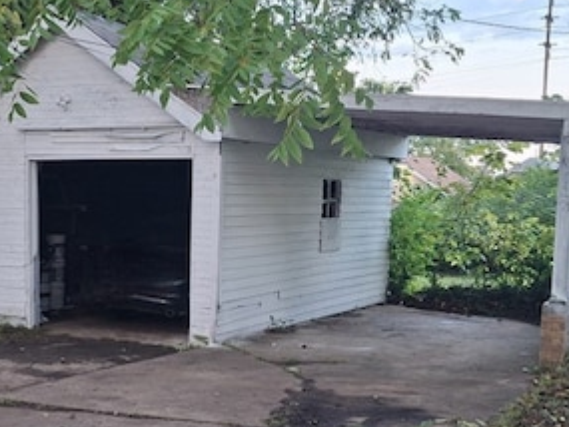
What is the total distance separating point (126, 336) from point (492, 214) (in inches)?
256

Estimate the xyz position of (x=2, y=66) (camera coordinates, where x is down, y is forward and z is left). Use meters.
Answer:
(-0.54, 3.30, 1.04)

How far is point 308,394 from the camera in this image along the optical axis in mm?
7575

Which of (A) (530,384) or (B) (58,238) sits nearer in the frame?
(A) (530,384)

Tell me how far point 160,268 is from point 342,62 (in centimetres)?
971

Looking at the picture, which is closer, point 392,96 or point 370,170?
point 392,96

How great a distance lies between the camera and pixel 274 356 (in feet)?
30.8

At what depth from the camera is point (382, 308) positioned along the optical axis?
14.1 meters

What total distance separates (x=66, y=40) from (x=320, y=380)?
514 centimetres

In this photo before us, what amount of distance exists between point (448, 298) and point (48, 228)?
252 inches

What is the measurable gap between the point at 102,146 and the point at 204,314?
2.35 metres

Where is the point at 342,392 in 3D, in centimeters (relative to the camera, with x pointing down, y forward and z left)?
(154, 769, -49)

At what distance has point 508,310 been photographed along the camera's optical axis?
1381 cm

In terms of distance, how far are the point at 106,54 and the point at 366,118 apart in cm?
323

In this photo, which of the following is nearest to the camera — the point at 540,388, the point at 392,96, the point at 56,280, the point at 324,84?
the point at 324,84

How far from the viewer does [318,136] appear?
39.8ft

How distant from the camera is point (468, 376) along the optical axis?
8.54 meters

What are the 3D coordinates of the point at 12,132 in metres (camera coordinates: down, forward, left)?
(-1.01, 11.03, 3.38)

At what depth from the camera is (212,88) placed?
3.23 meters

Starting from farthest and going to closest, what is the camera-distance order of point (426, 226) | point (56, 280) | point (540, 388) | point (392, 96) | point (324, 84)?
1. point (426, 226)
2. point (56, 280)
3. point (392, 96)
4. point (540, 388)
5. point (324, 84)

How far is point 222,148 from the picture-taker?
32.2ft

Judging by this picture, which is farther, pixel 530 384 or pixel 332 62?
pixel 530 384

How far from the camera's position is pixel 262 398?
7.36 metres
